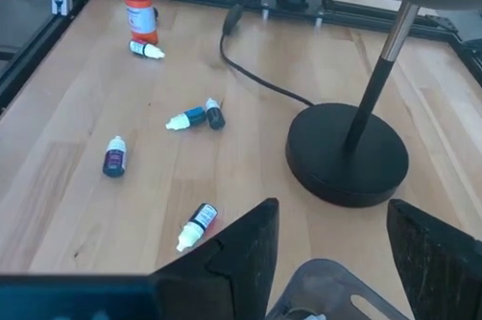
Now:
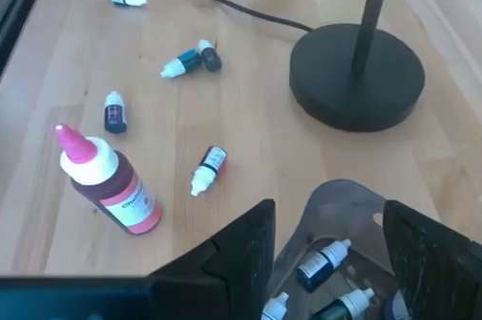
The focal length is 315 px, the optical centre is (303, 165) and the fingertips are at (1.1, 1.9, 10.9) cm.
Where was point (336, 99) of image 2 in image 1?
[327, 171]
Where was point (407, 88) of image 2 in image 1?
[393, 170]
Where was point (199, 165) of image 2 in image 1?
[189, 220]
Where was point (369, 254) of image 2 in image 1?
out of view
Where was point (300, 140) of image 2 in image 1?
[288, 207]
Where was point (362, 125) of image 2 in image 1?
[348, 199]
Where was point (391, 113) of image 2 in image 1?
[376, 191]
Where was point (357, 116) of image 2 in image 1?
[344, 190]
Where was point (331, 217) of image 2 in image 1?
[313, 289]
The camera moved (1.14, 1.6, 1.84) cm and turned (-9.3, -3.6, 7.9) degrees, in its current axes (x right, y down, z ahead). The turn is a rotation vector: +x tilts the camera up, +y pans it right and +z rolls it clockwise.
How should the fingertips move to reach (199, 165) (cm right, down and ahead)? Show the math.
Match in image 1: (189, 220)
Lens distortion: small
With the camera's turn undone = (189, 220) rotated by (9.3, 3.6, -7.9) degrees = (218, 181)
Shift in x = 218 - 199 = 19 px
Pixels from centre = 218 - 303 = -85 px
Depth = (focal length × move right - pixels from centre × move ahead) / shift = (315 × 1.14 - (-85) × 1.84) / 19 = (359.1 - (-156.4)) / 19 = 515.5 / 19 = 27.1 cm
Right of the camera = (x - centre x) × depth / focal length = (199 - 303) × 27.1 / 315 = -8.9 cm
Down from the camera = (y - centre y) × depth / focal length = (165 - 165) × 27.1 / 315 = 0.0 cm
Offset = (right, down, depth) - fingertips = (-8.9, 0.0, 27.1) - (1.1, 1.9, 10.9) = (-10.0, -1.9, 16.2) cm
Between the fingers? no
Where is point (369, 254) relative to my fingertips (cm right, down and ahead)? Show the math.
Match in image 1: out of view, so can't triangulate
Depth by eye ≈ 25.3 cm
Right of the camera = (x - centre x) × depth / focal length = (369 - 303) × 25.3 / 315 = 5.3 cm
Down from the camera = (y - centre y) × depth / focal length = (254 - 165) × 25.3 / 315 = 7.1 cm
Offset = (right, down, depth) - fingertips = (5.3, 7.1, 25.3) - (1.1, 1.9, 10.9) = (4.2, 5.2, 14.4) cm
Between the fingers? no
